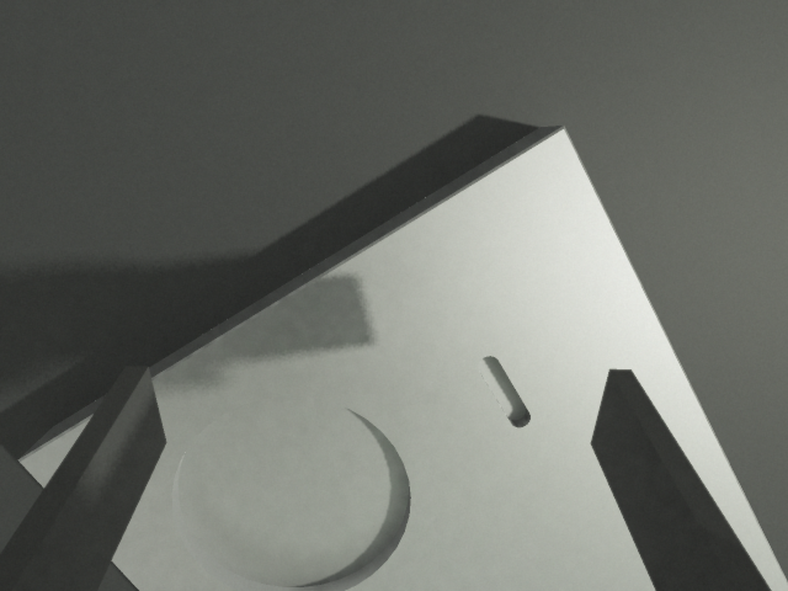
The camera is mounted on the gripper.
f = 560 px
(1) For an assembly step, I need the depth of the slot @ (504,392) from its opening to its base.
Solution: 0.004 m
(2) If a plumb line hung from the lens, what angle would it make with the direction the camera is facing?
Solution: 16 deg
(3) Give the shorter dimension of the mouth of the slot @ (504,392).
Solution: 0.005 m
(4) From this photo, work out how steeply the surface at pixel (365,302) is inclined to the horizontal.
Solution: 0 deg
